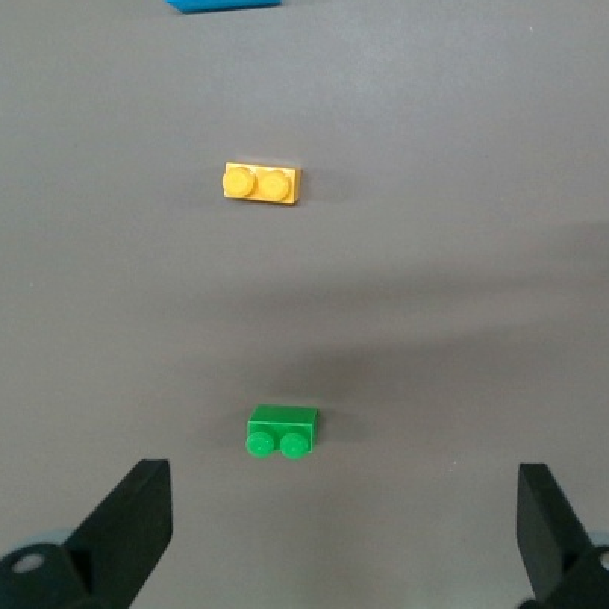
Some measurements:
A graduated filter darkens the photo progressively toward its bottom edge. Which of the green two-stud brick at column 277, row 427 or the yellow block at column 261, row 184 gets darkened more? The green two-stud brick.
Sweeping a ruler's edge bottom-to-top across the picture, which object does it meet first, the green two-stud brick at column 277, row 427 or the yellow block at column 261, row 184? The green two-stud brick.
